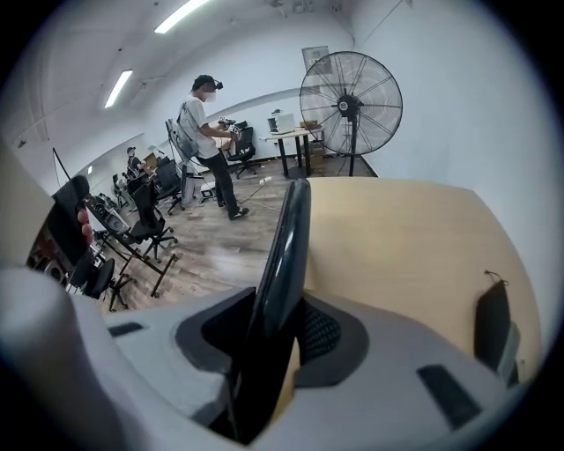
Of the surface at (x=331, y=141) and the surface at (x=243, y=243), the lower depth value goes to the surface at (x=331, y=141).
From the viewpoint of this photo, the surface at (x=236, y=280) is 1121 millimeters away.
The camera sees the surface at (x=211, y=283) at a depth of 1147 millimeters.
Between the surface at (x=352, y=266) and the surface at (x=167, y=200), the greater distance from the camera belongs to the surface at (x=167, y=200).
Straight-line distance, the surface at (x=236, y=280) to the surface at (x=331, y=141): 1479 millimeters.
